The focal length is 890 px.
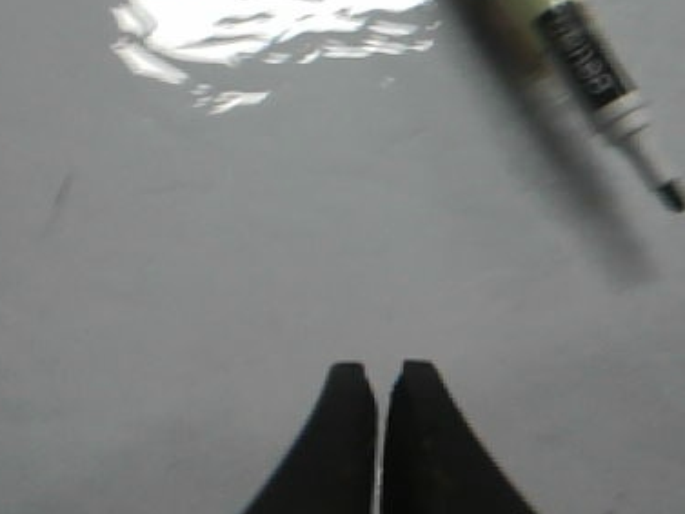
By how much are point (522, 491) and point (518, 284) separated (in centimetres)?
4.8

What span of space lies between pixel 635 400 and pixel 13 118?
0.536 ft

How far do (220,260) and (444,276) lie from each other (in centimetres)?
5.4

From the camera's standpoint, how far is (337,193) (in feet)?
0.727

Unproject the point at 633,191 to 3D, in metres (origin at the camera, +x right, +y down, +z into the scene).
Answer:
(0.076, -0.017, 0.232)

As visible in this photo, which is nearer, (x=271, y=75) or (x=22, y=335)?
(x=22, y=335)

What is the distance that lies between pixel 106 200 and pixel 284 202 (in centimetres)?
4.2

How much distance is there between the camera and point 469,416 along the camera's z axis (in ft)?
0.700

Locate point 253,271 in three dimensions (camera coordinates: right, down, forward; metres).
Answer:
(-0.021, 0.003, 0.214)

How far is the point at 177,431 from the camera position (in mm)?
204

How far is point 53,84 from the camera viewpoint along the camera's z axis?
0.218 metres

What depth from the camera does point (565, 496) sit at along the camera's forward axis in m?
0.212

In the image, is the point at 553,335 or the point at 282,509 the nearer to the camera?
the point at 282,509

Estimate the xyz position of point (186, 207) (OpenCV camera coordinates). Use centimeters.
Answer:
(-3.7, -1.2, 21.6)

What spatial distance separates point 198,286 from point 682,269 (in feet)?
0.399

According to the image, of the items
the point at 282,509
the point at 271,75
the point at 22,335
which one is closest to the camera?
the point at 282,509

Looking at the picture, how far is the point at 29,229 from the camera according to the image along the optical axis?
0.210m

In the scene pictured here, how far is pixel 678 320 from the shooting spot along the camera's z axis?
225mm

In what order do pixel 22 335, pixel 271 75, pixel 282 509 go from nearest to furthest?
1. pixel 282 509
2. pixel 22 335
3. pixel 271 75

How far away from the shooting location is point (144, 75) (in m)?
0.222

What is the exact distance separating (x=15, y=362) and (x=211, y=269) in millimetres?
46

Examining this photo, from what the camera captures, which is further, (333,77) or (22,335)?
(333,77)

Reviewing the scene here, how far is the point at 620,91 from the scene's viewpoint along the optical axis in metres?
0.212
